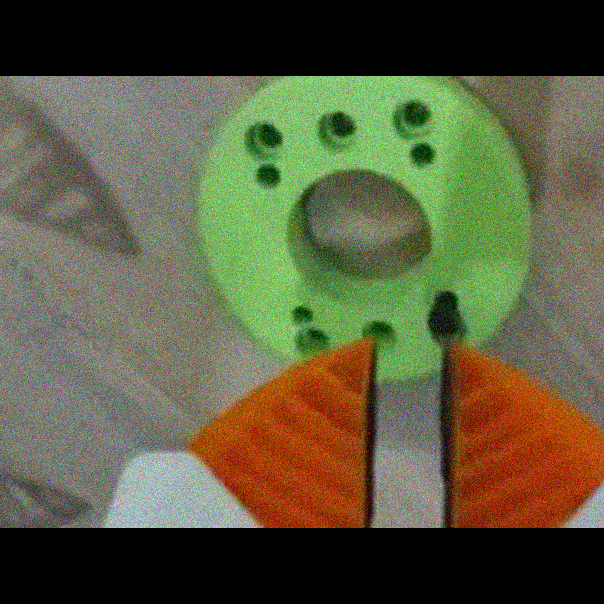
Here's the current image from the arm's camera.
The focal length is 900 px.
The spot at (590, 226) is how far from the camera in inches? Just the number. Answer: 9.4
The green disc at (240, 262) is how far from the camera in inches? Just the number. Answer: 9.6
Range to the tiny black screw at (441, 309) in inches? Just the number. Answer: 9.3
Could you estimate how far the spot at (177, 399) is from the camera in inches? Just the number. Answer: 11.4
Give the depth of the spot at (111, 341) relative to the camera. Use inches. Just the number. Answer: 11.2
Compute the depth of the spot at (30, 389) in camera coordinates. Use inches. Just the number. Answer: 11.8
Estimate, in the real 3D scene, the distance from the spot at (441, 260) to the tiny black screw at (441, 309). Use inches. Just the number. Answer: 0.5
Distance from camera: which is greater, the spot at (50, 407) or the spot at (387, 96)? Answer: spot at (50, 407)
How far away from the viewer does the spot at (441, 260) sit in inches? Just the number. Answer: 9.2
